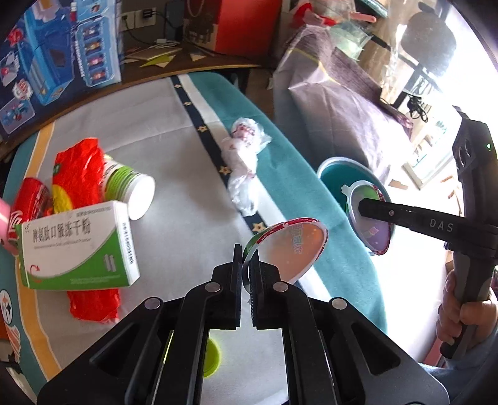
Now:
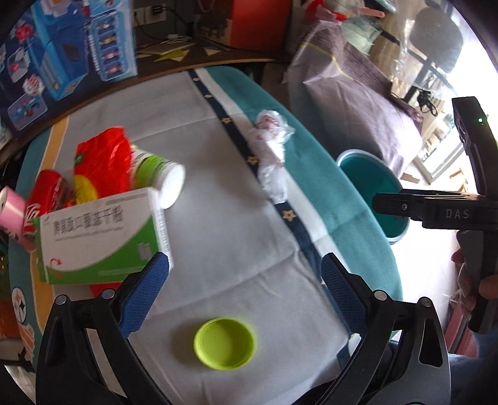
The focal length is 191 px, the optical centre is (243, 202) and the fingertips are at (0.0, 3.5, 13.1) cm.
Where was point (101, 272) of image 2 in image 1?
[72, 280]
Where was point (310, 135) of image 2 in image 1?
[289, 143]
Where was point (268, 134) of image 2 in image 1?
[242, 143]
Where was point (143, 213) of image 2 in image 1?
[108, 226]
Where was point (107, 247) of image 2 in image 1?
[77, 257]
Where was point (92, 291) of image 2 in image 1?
[69, 297]
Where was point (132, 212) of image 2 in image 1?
[98, 225]
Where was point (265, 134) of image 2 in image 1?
[238, 143]
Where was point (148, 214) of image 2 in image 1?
[112, 227]
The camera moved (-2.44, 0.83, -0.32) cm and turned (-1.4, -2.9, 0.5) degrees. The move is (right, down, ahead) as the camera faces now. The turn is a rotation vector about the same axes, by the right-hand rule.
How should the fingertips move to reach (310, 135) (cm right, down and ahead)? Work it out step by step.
Match in image 1: (289, 143)
Lens distortion: too large to triangulate
Estimated depth ≈ 30.2 cm
Right of the camera ≈ 11.6 cm
Down from the camera ≈ -11.6 cm
Offset = (right, down, depth) - fingertips = (11.6, -11.6, 30.2) - (0.0, 3.5, 13.1) = (11.6, -15.1, 17.1) cm
Between the fingers? no
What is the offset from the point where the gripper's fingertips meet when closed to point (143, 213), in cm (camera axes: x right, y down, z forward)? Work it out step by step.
Match in image 1: (108, 226)
Lens distortion: too large to triangulate
Estimated depth ≈ 13.5 cm
Right of the camera ≈ -7.7 cm
Down from the camera ≈ 0.9 cm
Offset = (right, down, depth) - fingertips = (-7.7, 0.9, 13.5) - (0.0, 3.5, 13.1) = (-7.7, -2.6, 0.4) cm
Between the fingers? no
